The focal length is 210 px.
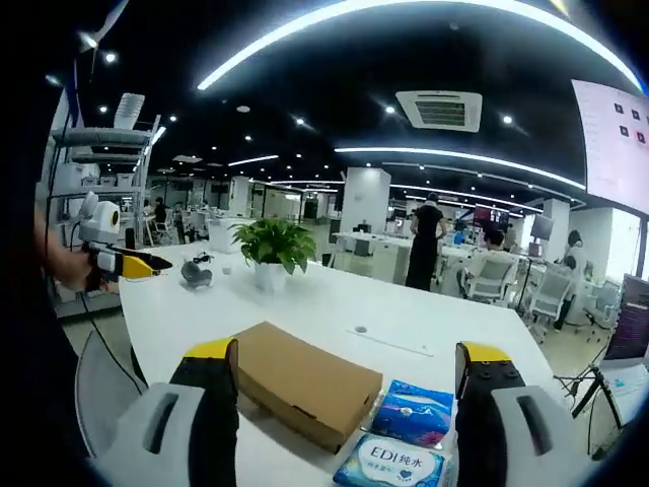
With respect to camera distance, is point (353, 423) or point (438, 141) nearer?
point (353, 423)

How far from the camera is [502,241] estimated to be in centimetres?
190.4

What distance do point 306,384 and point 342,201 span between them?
5789mm

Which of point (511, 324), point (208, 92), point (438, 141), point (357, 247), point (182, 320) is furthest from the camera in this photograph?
point (357, 247)

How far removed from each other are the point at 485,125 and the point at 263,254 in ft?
11.121

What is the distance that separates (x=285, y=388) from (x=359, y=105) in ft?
10.563

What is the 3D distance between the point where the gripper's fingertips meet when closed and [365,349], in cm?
48.4

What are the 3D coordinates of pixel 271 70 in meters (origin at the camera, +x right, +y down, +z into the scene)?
(-0.827, -2.105, 1.773)

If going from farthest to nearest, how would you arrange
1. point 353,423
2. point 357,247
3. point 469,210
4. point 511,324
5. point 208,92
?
point 469,210 → point 357,247 → point 208,92 → point 511,324 → point 353,423

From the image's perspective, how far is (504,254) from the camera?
6.074ft

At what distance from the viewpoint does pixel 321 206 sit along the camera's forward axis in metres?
5.828

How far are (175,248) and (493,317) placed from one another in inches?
83.32

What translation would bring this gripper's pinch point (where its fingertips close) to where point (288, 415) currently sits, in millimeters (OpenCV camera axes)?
(-92, 202, 119)

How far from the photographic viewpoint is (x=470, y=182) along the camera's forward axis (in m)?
5.251

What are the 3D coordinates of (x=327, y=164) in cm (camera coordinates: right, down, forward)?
(-39.7, -237.2, 576.2)

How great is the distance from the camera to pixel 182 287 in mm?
717

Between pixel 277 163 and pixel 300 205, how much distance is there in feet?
4.652

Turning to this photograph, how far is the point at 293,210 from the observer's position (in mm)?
5788

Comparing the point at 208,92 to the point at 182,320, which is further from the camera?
the point at 208,92

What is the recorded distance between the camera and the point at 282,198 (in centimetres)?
574.7

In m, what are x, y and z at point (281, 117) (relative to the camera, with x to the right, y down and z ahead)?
(-1.014, -2.228, 3.042)

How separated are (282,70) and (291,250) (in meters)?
2.344

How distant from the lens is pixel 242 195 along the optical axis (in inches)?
228.98

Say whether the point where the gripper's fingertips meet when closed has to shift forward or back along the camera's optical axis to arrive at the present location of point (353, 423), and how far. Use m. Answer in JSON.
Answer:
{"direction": "forward", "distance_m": 0.109}

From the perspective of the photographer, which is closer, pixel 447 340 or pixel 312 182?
pixel 447 340

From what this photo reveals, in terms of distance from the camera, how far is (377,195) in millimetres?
5712

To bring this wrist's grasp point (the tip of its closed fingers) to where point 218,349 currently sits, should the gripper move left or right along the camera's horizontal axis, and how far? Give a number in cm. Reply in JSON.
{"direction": "left", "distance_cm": 7.5}
